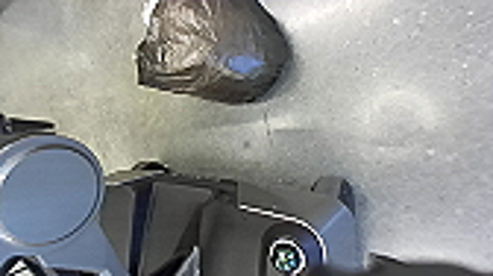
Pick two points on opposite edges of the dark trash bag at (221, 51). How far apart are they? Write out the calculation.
True size: about 33.8 cm
Endpoints: (139, 51), (289, 51)
Size in the image = 289 - 139 = 150 px
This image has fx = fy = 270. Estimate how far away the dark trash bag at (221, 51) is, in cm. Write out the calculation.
Distance from the camera = focal length * true size / size in the image = 270 * 33.8 / 150 = 60.8 cm
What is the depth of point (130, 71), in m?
0.99
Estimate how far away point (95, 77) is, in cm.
110.4
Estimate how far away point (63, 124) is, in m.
1.26
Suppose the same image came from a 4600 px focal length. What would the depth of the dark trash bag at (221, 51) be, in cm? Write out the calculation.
Distance from the camera = focal length * true size / size in the image = 4600 * 33.8 / 150 = 1036.5 cm
